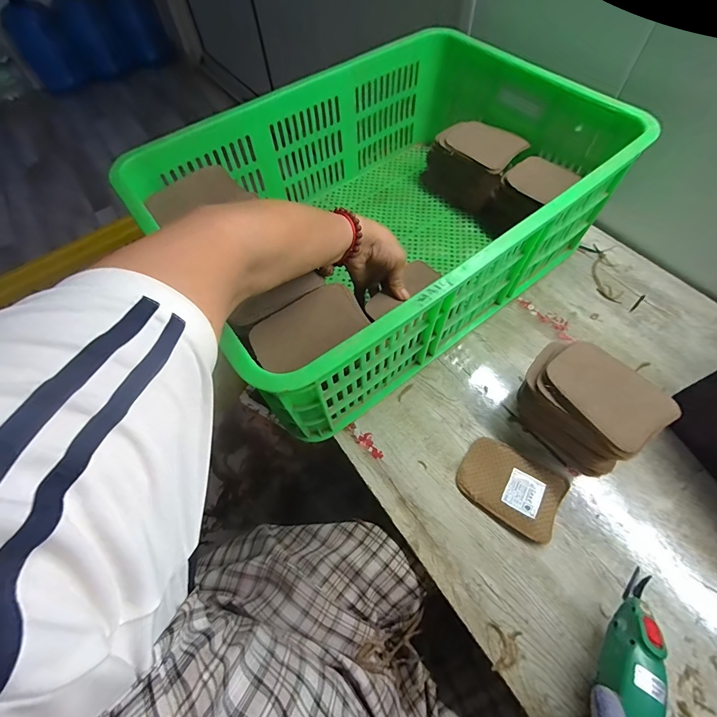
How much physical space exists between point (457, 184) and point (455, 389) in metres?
0.399

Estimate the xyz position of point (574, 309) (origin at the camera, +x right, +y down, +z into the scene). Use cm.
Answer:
(35.0, -7.9, 57.3)

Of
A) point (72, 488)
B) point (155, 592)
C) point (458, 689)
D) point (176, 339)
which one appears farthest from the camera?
point (458, 689)

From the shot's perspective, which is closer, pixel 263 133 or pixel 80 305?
pixel 80 305

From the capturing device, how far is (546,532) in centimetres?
40.9

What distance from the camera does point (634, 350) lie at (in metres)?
0.530

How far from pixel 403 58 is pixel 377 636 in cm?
87.7

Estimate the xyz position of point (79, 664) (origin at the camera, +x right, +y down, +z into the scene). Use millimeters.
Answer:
(-72, 78, 91)

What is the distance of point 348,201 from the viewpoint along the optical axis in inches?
27.49

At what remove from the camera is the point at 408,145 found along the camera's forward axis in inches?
30.61

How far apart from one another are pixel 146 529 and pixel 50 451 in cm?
4.9

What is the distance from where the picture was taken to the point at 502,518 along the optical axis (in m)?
0.420

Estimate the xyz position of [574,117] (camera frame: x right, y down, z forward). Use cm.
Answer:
(32.4, -36.1, 53.0)

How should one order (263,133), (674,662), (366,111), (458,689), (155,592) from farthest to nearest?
(366,111)
(263,133)
(458,689)
(674,662)
(155,592)

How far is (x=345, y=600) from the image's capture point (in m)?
0.407

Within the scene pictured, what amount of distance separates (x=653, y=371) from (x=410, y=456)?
38.1 cm

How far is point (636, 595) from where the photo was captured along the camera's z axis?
36.2 centimetres

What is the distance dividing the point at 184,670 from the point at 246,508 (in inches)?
35.50

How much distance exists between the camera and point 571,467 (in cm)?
44.9

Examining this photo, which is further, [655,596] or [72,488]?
[655,596]

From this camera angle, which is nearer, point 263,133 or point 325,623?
point 325,623

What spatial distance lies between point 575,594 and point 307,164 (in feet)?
2.435

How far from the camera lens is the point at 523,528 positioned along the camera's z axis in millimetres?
412
